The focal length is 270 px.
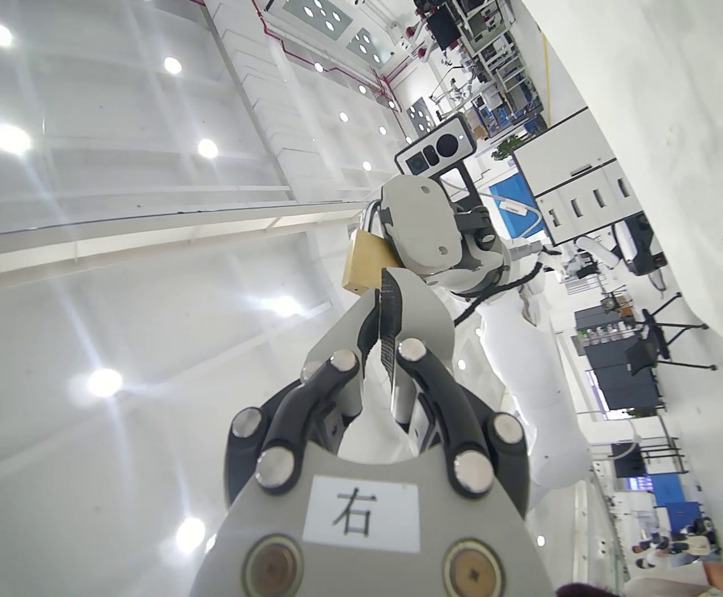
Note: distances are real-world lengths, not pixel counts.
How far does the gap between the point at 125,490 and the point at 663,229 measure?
3.08m

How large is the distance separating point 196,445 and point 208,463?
0.19 meters

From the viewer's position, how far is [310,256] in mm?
3700

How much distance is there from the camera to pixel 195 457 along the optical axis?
7.121ft

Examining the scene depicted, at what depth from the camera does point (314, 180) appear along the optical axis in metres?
4.09

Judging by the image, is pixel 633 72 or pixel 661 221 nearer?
pixel 633 72

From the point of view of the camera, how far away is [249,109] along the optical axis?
3.80 meters

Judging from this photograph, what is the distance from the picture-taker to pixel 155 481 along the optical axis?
6.326 feet

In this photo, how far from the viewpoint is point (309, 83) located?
4.77 metres

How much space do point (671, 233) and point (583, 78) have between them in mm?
247

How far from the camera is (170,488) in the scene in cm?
198.0

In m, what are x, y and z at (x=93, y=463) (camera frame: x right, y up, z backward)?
(-1.985, -1.263, -1.709)

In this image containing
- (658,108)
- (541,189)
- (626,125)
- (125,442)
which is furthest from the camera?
(125,442)

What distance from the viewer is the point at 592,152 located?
4.759ft

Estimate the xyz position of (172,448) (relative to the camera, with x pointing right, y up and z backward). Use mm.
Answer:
(-1616, -1315, -2080)

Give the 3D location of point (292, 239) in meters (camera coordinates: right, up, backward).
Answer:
(-1.019, 0.641, -3.602)

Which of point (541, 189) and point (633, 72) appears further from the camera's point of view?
point (541, 189)

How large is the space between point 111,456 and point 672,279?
5.08 metres

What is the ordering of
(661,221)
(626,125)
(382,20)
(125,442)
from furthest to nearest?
(382,20) → (125,442) → (661,221) → (626,125)

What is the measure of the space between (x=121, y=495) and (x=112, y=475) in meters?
0.16

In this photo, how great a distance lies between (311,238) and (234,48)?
2.94m

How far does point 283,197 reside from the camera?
368.9 centimetres
